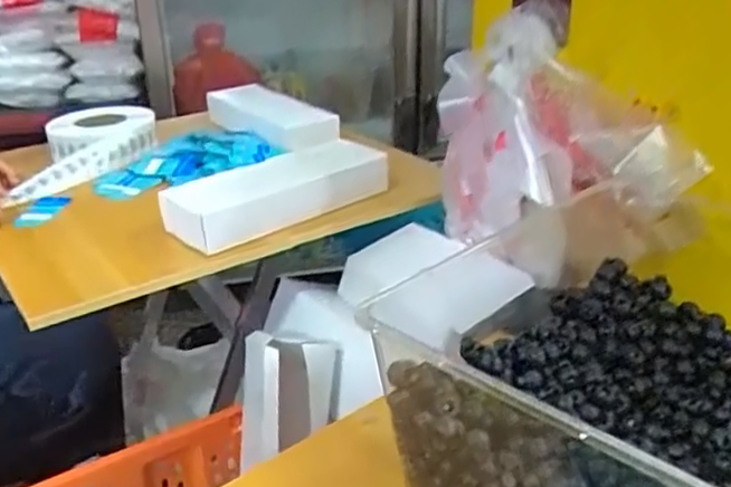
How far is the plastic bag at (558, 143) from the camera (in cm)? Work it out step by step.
Edges: (554, 3), (554, 289)
Real size ≈ 27.6 cm
Size in pixels = 289 - 3 = 286 px
Focal length ≈ 720 px
Depth = focal length × real size / size in pixels = 720 × 27.6 / 286 = 69.5 cm
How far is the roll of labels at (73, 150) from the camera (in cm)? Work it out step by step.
Edges: (4, 199), (156, 136)
Real size ≈ 25.6 cm
Size in pixels = √((156 - 4)² + (199 - 136)²) = 165 px
Depth = focal length × real size / size in pixels = 720 × 25.6 / 165 = 111.7 cm
